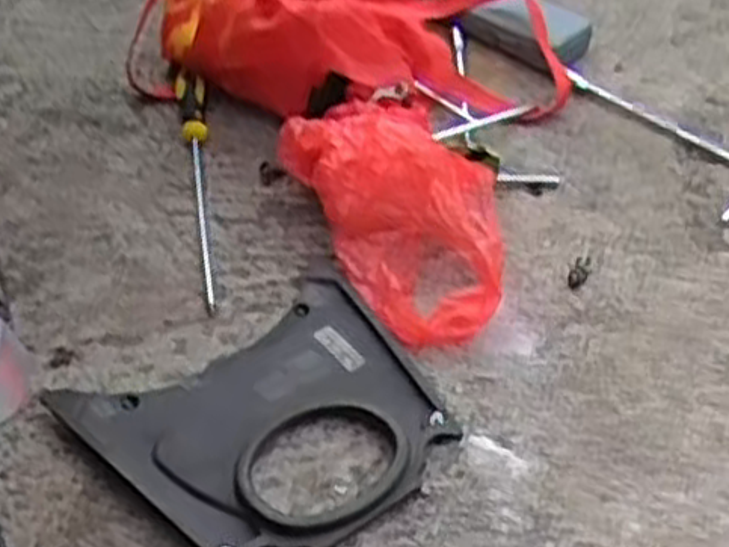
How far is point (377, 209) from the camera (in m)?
0.981
